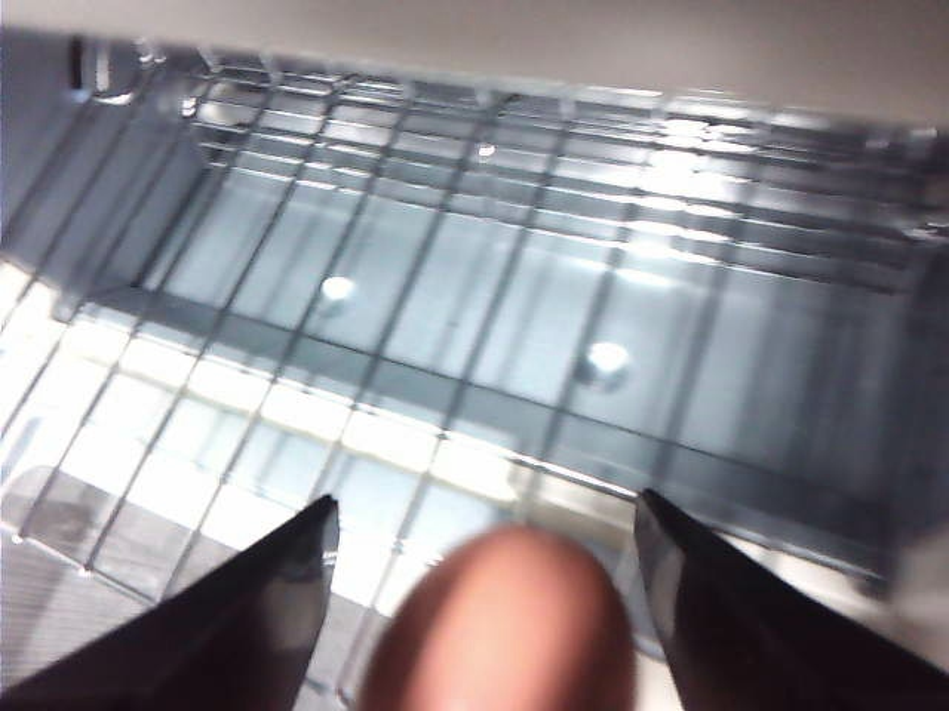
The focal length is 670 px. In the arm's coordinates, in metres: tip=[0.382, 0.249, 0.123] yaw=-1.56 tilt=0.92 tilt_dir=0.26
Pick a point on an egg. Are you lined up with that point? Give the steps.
Egg: pixel (504, 624)
Where the gripper would land if lowered vertically: (494, 517)
Gap right in the picture ≈ 0.005 m
Gap up in the picture ≈ -0.019 m
Picture right, in the arm's axes = (cos(yaw), sin(yaw)) = (cos(-1.56), sin(-1.56)) = (0.011, -1.000)
Picture up, in the arm's axes = (-sin(yaw), cos(yaw)) = (1.000, 0.011)
Move = gap right × picture right + gap up × picture up = 0.005 × (0.011, -1.000) + (-0.019) × (1.000, 0.011) = (-0.019, -0.005) m
New position = tip + move = (0.382, 0.249) + (-0.019, -0.005) = (0.363, 0.244) m
Length of the move = √((-0.019)² + (-0.005)²) = 0.01965 m
Lined up (within 0.02 m)? 0.01965 < 0.02, so yes
